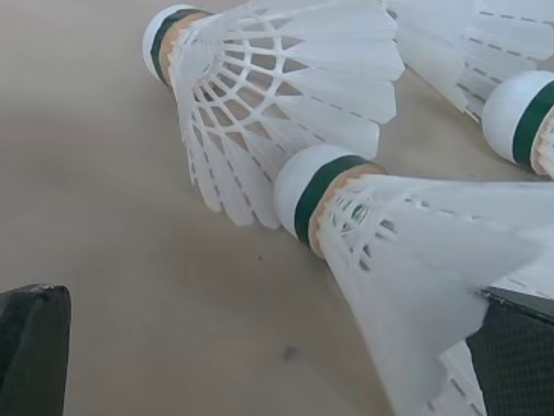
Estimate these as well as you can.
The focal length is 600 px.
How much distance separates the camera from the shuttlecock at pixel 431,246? 10.3 centimetres
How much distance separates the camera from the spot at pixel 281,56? 15.8 centimetres
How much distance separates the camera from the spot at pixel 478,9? 17.9 centimetres
